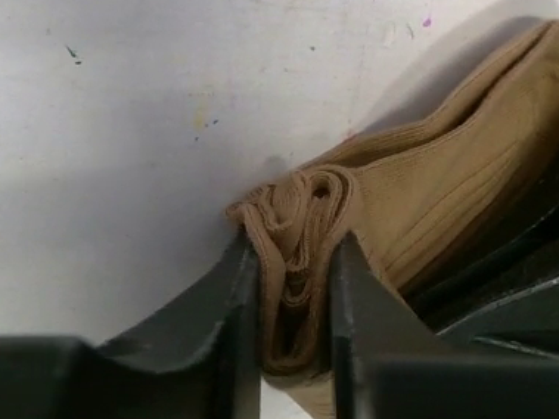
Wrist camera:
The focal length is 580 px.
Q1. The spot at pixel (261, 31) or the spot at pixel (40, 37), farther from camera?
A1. The spot at pixel (261, 31)

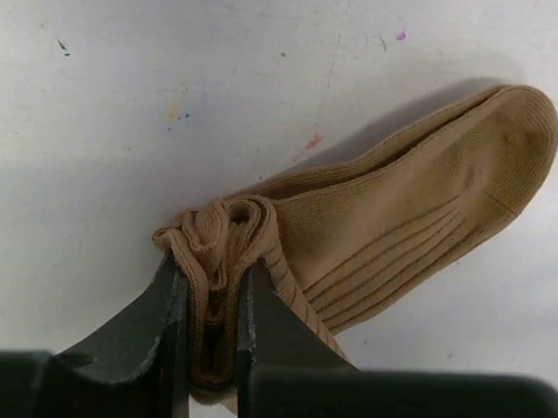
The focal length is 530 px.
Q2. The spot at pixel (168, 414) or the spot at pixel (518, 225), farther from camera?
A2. The spot at pixel (518, 225)

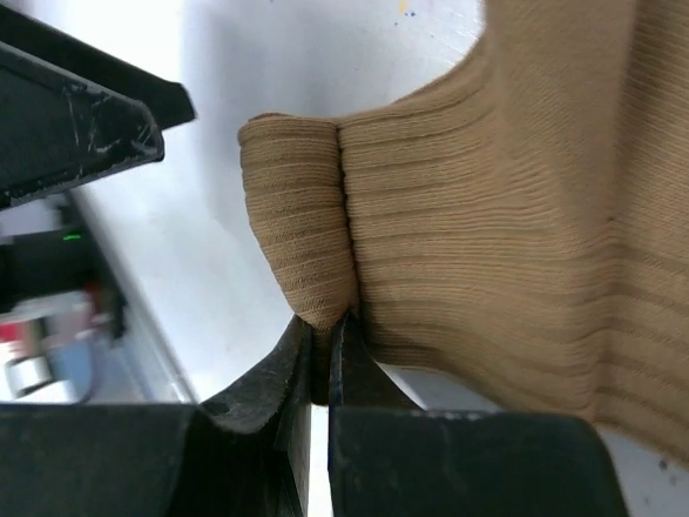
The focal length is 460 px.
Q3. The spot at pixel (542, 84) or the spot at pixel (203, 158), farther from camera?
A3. The spot at pixel (203, 158)

